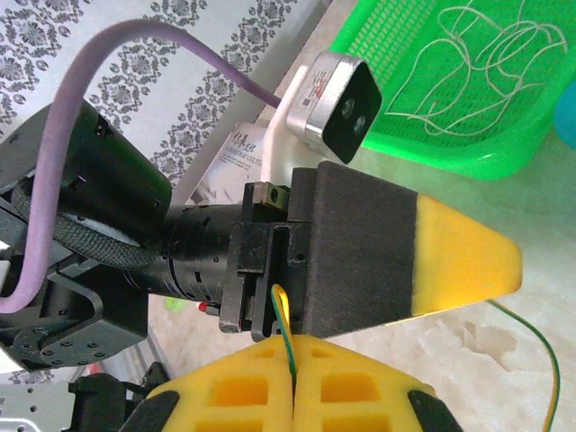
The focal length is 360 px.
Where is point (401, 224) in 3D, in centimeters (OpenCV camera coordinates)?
(3.3, 0.1, 10.4)

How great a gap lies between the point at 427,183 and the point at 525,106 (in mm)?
112

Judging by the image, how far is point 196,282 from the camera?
0.176 m

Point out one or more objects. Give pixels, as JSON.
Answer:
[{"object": "thin yellow cable", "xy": [286, 328]}]

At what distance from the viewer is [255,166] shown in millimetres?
528

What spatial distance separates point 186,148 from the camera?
68.2 centimetres

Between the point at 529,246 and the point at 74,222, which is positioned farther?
the point at 529,246

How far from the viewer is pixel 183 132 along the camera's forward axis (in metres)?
0.668

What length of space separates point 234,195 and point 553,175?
38.6 centimetres

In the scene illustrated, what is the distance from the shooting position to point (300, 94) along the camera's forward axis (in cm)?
16.1

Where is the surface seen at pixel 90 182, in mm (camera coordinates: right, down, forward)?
(-79, -15, 141)

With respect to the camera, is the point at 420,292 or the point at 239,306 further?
the point at 239,306

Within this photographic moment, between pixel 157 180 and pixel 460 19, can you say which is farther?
pixel 460 19

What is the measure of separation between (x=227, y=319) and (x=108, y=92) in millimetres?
577

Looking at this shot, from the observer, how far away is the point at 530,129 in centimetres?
23.1

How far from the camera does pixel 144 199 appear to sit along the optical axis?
163 millimetres

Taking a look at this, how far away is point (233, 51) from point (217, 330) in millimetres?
504

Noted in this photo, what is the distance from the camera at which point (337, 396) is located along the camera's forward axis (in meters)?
0.072
